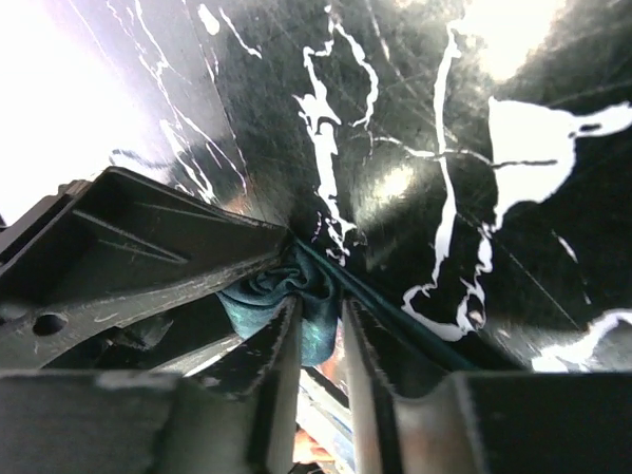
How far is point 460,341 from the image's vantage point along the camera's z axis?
4.53 inches

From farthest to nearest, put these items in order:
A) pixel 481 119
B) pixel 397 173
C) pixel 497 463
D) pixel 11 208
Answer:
pixel 11 208
pixel 397 173
pixel 481 119
pixel 497 463

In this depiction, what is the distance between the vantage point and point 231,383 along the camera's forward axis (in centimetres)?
7.2

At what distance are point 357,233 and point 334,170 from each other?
0.02 m

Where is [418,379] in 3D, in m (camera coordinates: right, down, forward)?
(0.018, 0.026, 0.073)

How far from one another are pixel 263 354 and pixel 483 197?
5.6cm

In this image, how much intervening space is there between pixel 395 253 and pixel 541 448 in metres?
0.08

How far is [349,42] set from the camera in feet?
0.24

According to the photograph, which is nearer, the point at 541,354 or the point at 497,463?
the point at 497,463

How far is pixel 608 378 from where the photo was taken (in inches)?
1.32

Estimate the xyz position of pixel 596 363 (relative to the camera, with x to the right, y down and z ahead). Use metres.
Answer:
(0.056, 0.025, 0.080)

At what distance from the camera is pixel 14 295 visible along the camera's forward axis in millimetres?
137

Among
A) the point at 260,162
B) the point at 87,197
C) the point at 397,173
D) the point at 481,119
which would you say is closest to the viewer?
the point at 481,119

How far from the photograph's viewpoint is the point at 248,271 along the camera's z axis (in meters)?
0.14

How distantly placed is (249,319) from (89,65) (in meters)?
0.15

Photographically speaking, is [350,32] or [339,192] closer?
[350,32]

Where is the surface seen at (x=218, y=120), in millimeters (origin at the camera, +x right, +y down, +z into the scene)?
(-31, -38, 135)

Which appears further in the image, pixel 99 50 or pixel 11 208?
pixel 11 208

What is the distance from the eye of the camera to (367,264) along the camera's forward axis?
12.6 centimetres

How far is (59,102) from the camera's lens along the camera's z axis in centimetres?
34.4

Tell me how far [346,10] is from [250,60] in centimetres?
3.7

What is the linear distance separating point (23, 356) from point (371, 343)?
11.0 centimetres

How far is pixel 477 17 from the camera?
0.05m
